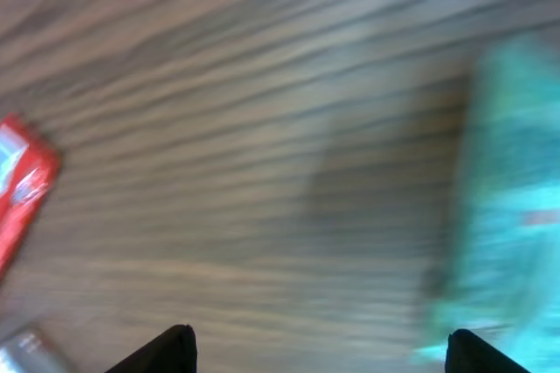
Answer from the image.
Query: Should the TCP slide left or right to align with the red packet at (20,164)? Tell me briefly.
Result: In this image, the red packet at (20,164) sits on the gripper's left.
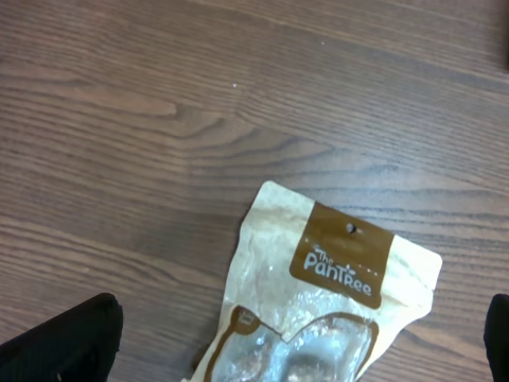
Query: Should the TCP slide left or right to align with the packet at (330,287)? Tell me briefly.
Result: In this image, the packet at (330,287) sits on the gripper's right.
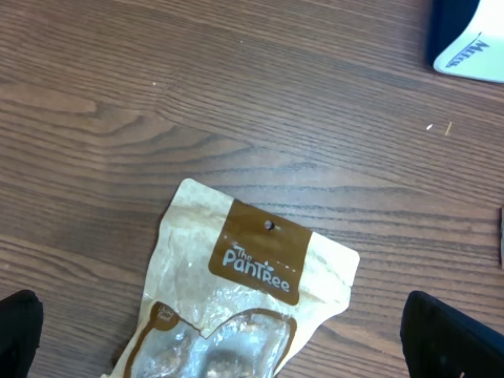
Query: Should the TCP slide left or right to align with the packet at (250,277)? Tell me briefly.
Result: In this image, the packet at (250,277) sits on the gripper's right.
